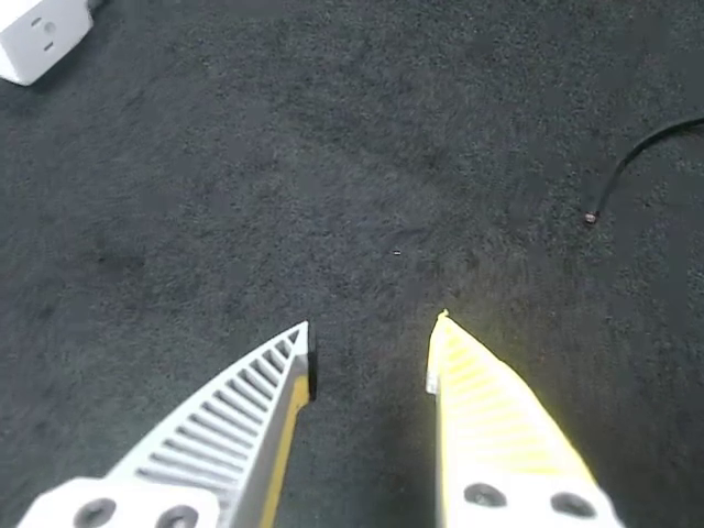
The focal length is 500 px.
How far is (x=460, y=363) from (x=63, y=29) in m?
0.21

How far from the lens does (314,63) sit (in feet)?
0.74

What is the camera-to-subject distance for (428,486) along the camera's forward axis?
0.496 feet

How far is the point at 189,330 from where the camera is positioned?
171 mm

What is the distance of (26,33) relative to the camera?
195 mm

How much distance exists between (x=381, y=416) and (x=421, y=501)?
27mm

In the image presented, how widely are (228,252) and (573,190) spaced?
0.445ft

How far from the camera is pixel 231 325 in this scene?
0.565 ft

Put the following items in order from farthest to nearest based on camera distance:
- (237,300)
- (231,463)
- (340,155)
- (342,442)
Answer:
1. (340,155)
2. (237,300)
3. (342,442)
4. (231,463)

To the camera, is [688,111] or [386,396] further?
[688,111]

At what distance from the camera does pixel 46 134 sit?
20.5cm

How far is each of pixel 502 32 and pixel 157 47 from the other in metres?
0.16

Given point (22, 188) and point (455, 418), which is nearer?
point (455, 418)

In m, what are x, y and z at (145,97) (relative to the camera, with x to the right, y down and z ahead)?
(-0.083, -0.069, 0.215)

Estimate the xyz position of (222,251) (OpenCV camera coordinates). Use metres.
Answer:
(-0.043, -0.003, 0.184)

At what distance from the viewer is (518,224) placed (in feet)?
0.62

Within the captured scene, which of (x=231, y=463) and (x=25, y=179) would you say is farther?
(x=25, y=179)

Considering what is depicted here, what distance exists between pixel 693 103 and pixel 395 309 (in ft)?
0.54

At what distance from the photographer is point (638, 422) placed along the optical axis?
0.524ft

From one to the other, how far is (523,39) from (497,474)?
21.6 centimetres

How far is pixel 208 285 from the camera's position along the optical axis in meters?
0.18

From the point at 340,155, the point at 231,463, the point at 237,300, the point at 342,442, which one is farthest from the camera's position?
the point at 340,155

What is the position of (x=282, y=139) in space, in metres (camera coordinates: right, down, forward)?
(-0.024, -0.049, 0.207)
